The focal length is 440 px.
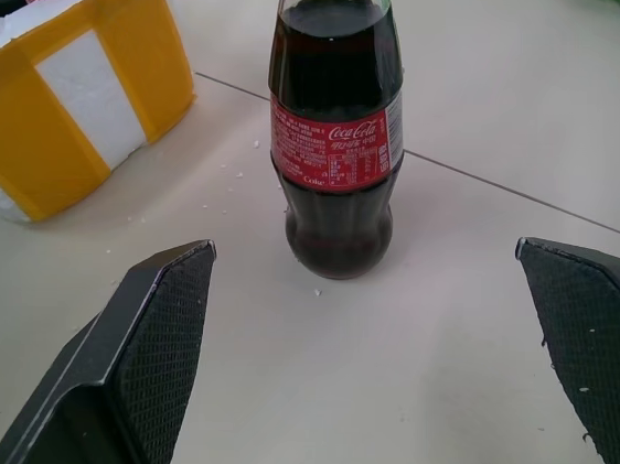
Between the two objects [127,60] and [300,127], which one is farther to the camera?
[127,60]

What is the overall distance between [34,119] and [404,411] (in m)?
0.235

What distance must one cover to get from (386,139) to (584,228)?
0.517ft

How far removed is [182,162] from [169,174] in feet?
0.043

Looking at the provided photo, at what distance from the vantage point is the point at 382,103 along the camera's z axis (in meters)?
0.148

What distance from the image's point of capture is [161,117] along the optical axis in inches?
11.35

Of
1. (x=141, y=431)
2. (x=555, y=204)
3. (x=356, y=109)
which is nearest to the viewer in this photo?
(x=141, y=431)

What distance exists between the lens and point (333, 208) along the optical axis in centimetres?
18.1

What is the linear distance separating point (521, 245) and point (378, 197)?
8.4 cm

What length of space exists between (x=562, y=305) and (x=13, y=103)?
0.244 meters

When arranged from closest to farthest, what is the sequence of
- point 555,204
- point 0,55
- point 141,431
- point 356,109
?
point 141,431 < point 356,109 < point 0,55 < point 555,204

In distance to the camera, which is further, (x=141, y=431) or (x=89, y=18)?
(x=89, y=18)

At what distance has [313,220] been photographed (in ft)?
0.641

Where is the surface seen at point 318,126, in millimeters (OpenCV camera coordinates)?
(3, -37, 150)

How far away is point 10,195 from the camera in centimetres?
23.2

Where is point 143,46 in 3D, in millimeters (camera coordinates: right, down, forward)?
(-99, -110, 254)

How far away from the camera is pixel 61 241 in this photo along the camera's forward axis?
0.888 feet

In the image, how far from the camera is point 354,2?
5.37 inches

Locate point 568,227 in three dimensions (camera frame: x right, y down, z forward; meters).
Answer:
(0.147, -0.003, 0.249)

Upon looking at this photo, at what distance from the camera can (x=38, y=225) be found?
277mm

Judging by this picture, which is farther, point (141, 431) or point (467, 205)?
point (467, 205)

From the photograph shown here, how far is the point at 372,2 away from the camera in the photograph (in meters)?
0.137

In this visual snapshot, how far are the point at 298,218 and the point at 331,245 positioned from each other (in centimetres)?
2.0
